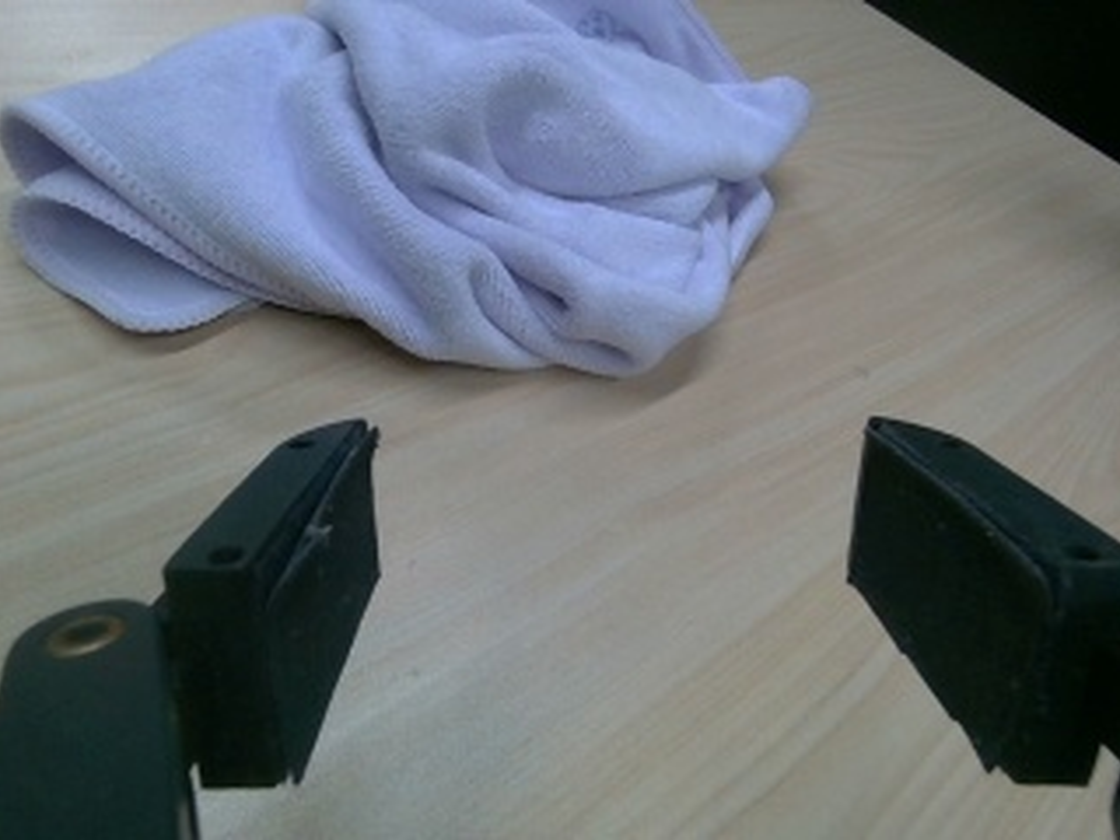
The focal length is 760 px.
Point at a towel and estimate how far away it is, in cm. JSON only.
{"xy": [432, 173], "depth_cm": 20.4}
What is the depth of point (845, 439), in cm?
24.1
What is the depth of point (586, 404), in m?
0.22
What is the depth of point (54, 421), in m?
0.17
